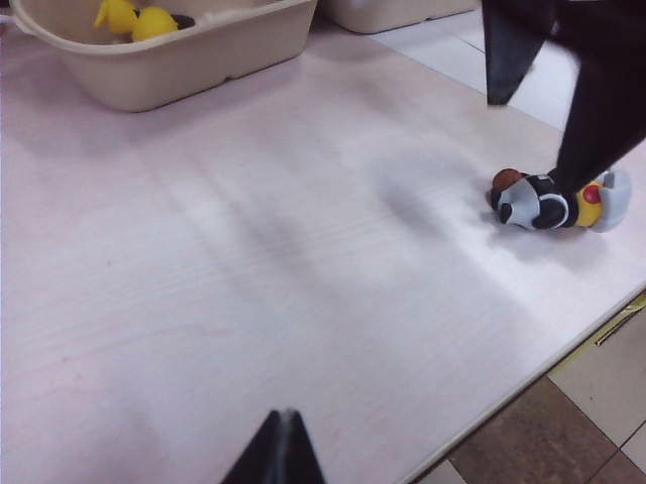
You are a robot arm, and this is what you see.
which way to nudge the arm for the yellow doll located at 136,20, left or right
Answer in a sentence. The yellow doll located at 136,20 is positioned to the gripper's left.
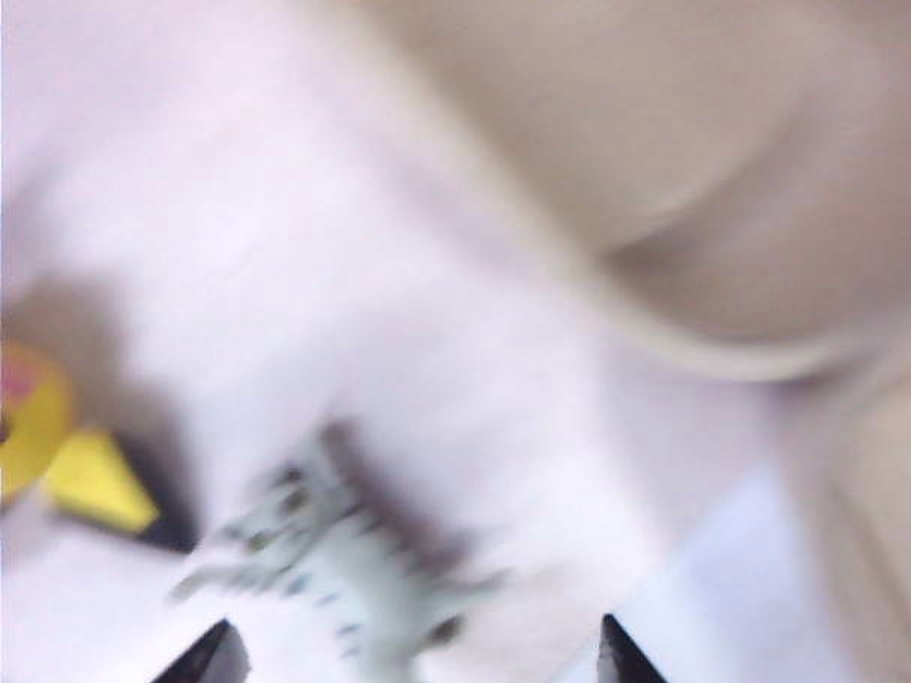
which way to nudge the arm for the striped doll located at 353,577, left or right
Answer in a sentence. The striped doll located at 353,577 is positioned to the gripper's left.
